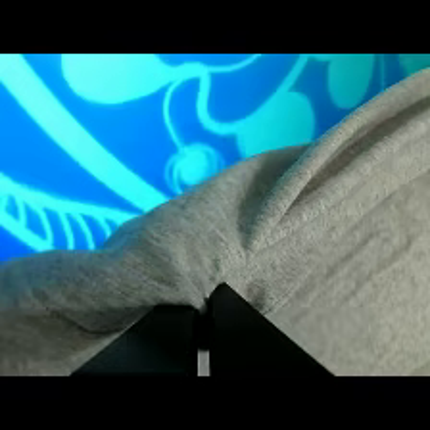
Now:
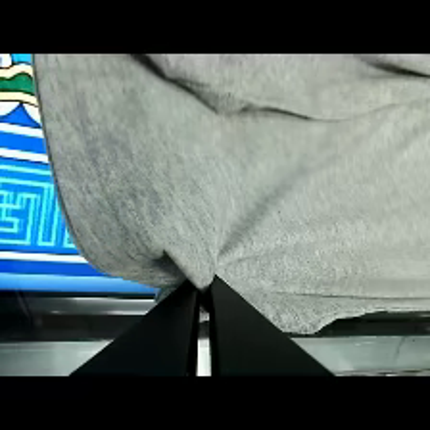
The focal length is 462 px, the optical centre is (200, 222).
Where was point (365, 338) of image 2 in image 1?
out of view
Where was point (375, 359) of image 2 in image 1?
out of view
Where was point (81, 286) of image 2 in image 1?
out of view
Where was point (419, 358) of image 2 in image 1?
out of view
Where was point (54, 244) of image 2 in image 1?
out of view
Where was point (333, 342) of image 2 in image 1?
out of view
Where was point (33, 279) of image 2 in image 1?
out of view
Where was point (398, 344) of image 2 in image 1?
out of view
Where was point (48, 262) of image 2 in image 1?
out of view
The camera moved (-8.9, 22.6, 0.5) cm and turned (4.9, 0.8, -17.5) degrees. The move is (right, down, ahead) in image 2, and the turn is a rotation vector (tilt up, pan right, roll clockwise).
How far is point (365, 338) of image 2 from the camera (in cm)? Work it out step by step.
In image 1: out of view, so can't triangulate
Depth ≈ 41.5 cm
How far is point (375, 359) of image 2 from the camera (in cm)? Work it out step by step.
In image 1: out of view, so can't triangulate
Depth ≈ 42.7 cm
